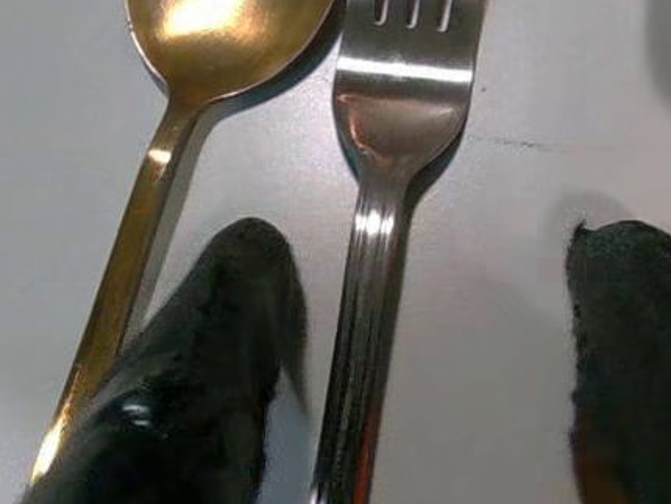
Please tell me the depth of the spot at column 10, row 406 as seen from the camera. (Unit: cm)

10.8

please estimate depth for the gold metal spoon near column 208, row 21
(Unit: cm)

11.7

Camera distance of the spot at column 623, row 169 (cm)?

10.8

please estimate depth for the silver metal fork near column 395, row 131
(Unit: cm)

10.6

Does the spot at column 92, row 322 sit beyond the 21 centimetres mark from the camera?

No.

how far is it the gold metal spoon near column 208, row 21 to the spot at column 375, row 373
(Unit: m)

0.071

